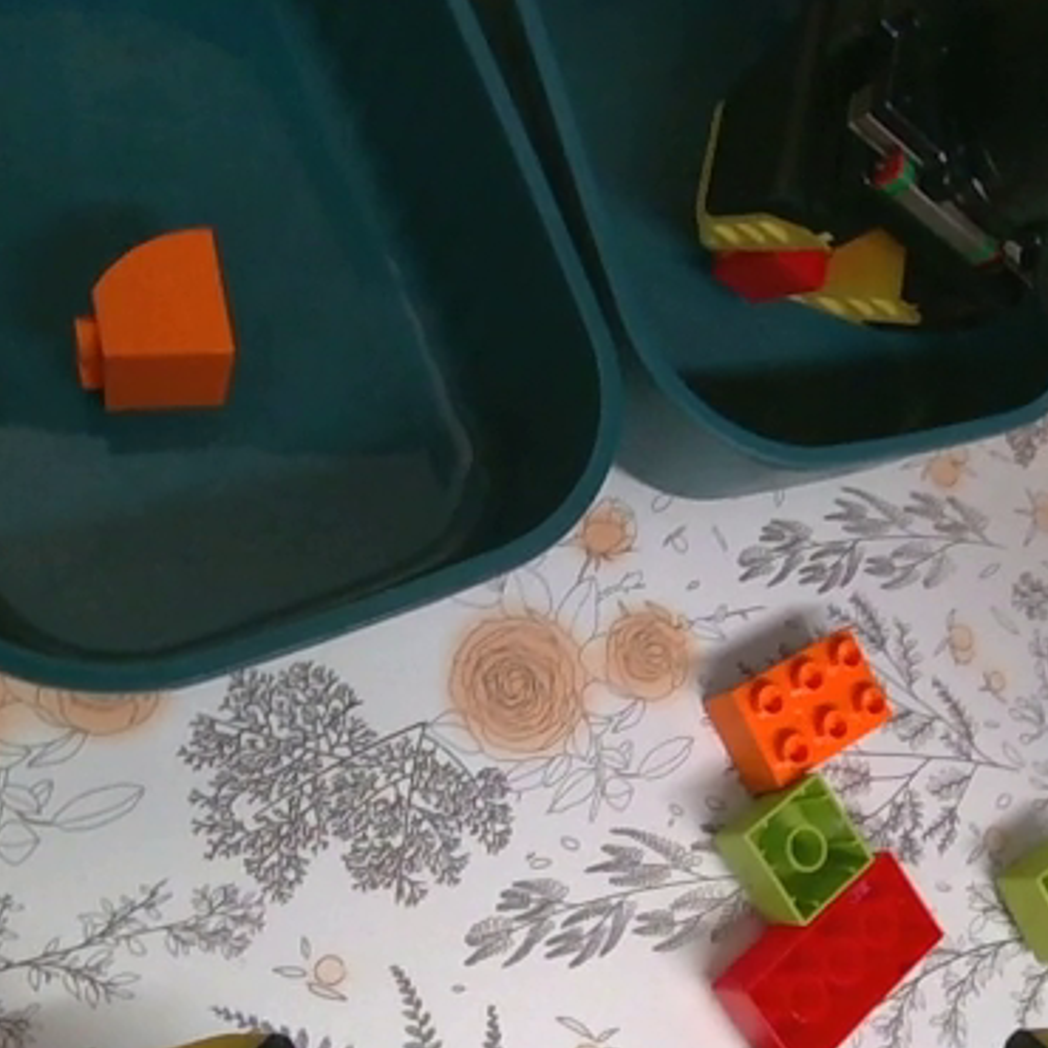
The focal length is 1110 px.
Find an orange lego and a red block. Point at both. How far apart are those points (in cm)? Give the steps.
Orange lego: at (157, 344), depth ≈ 25.3 cm
Red block: at (805, 987), depth ≈ 30.5 cm
Offset in the image plane ≈ 22.6 cm
Depth offset = 30.5 - 25.3 = 5.2 cm
Total distance = sqrt(offset in the image plane^2 + depth offset^2) = sqrt(22.6^2 + 5.2^2) = 23.2 cm
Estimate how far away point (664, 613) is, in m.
0.334
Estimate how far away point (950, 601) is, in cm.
38.1
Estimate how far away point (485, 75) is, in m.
0.265
